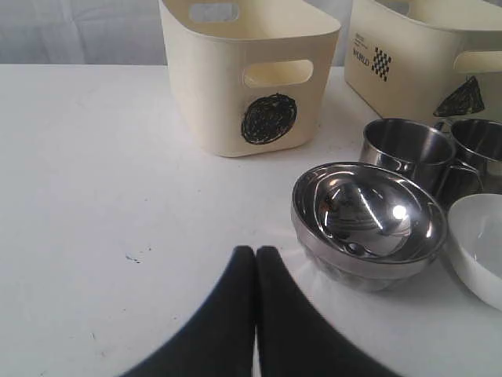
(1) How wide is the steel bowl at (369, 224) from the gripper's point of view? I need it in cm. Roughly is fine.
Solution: Somewhere near 11 centimeters.
